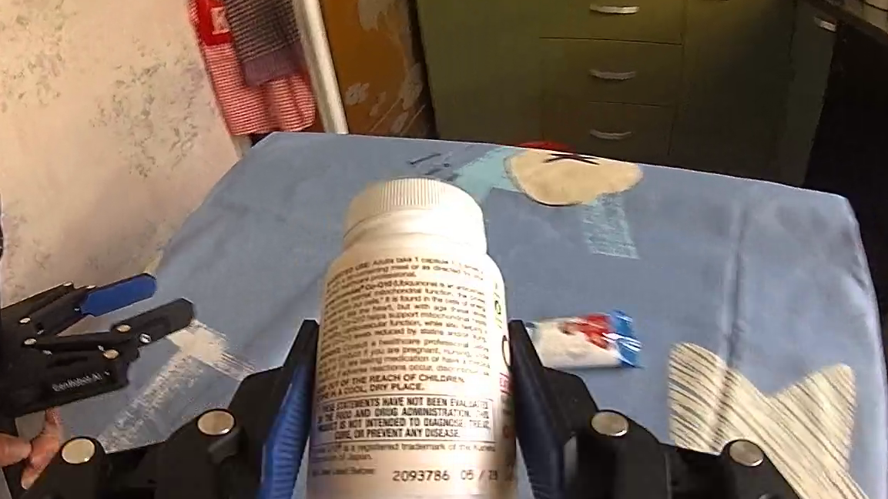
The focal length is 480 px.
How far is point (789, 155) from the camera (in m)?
1.159
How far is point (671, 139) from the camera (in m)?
1.405
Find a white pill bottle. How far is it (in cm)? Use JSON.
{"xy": [413, 368], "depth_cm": 8.9}
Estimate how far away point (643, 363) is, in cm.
25.2
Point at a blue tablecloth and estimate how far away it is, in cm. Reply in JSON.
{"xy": [686, 268], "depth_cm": 30.3}
